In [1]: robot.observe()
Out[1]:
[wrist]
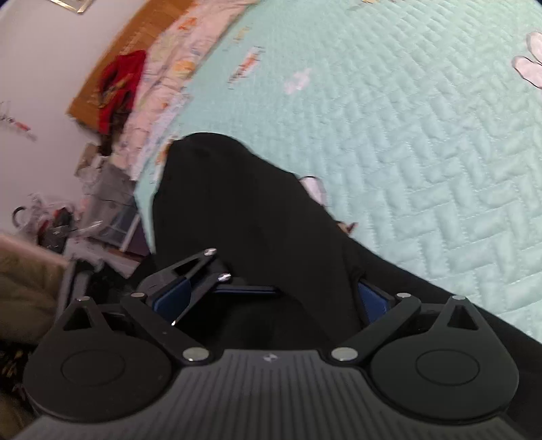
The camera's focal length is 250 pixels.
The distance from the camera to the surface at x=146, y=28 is 110.2 cm.
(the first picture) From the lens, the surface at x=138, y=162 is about 86.7 cm away.
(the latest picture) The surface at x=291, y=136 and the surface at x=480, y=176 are 21.8 cm apart.
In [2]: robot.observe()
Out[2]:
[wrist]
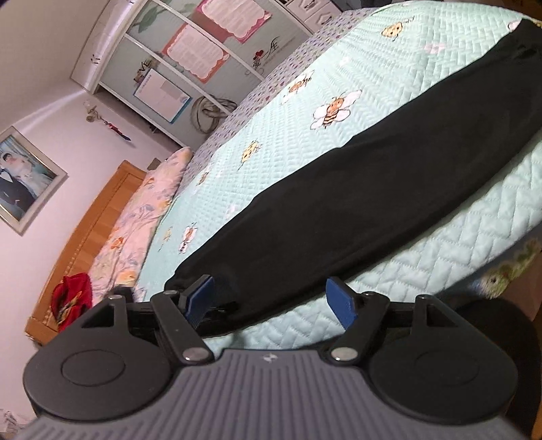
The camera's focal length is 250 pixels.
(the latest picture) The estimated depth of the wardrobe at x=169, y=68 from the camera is 232.5 cm.
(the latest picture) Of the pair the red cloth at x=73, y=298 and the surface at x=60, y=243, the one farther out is the surface at x=60, y=243.
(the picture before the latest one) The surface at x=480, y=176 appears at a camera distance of 13.1 cm.
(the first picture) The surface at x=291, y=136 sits 29.6 cm from the camera.
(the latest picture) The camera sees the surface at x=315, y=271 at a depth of 26.6 cm.
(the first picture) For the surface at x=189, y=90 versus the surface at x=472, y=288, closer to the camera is the surface at x=472, y=288.
